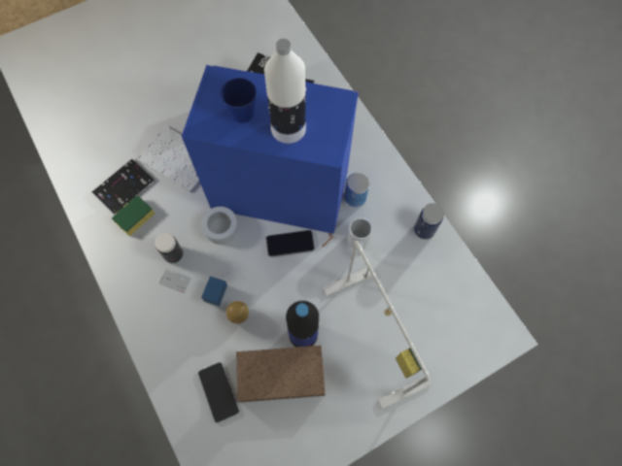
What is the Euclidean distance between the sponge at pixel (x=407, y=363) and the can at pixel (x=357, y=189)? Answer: 61 cm
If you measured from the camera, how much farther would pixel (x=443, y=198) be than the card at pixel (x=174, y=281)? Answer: 106 cm
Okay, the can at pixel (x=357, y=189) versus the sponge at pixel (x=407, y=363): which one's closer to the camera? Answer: the sponge
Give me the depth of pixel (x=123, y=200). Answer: 180 cm
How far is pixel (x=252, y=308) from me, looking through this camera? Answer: 168 cm
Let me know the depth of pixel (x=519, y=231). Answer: 271 cm
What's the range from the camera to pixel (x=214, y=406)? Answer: 157 cm
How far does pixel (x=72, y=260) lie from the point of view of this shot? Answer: 264 cm
